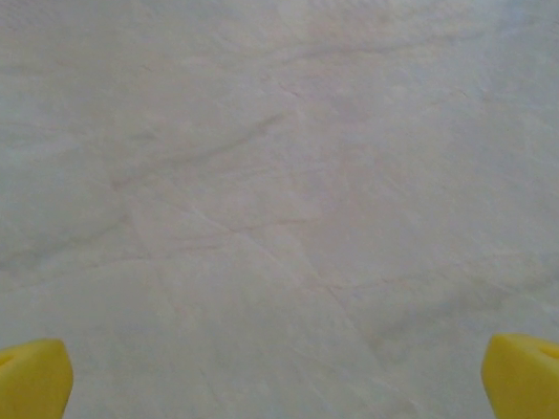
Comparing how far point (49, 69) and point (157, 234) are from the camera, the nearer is point (157, 234).
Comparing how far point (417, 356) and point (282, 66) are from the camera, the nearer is point (417, 356).
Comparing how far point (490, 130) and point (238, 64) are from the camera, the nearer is point (490, 130).
